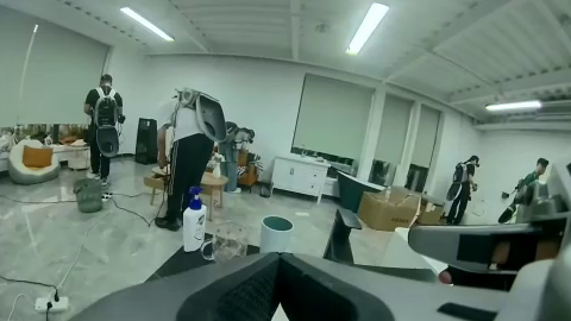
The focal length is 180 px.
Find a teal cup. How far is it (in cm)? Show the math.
Location: (275, 234)
Opposite edges: (260, 233), (291, 236)
Apparent size = √((291 - 260)² + (236 - 233)²) = 31 px
Real size ≈ 7.2 cm
Distance = focal length · real size / apparent size = 180 · 7.2 / 31 = 41.8 cm
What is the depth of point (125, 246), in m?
1.197
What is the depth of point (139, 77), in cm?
361.5
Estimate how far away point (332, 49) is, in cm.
288.2
